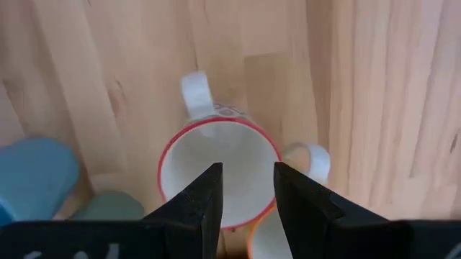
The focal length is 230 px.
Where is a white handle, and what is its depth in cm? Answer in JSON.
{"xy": [194, 82], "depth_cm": 15.6}
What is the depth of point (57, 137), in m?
0.243
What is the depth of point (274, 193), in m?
0.172
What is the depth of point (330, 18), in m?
0.233
